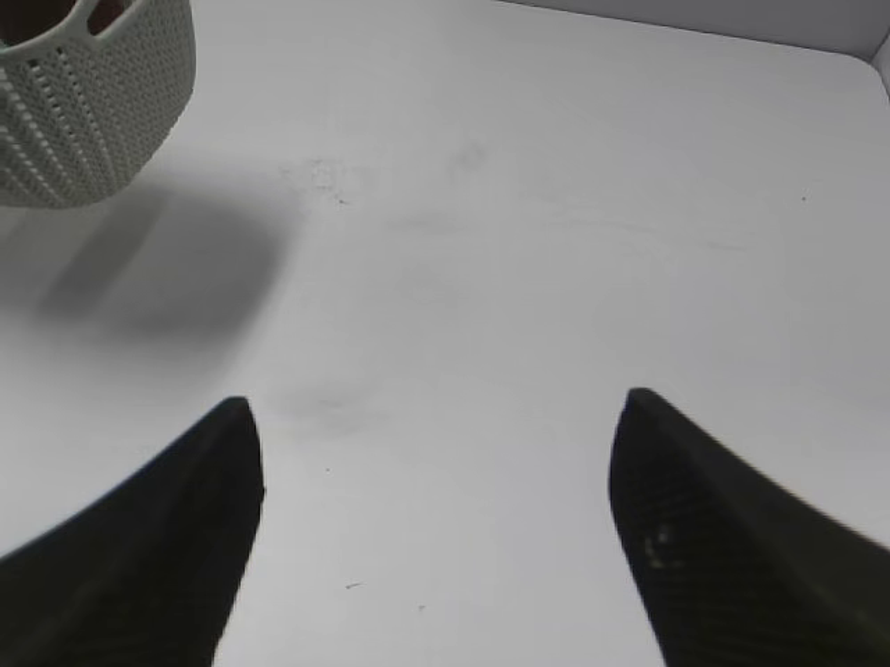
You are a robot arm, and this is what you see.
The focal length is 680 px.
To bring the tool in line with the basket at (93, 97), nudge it left.
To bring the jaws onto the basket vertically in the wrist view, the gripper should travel 3.5 cm up.
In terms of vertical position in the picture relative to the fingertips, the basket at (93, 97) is further up.
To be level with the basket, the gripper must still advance 20.1 cm.
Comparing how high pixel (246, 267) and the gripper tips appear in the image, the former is higher.
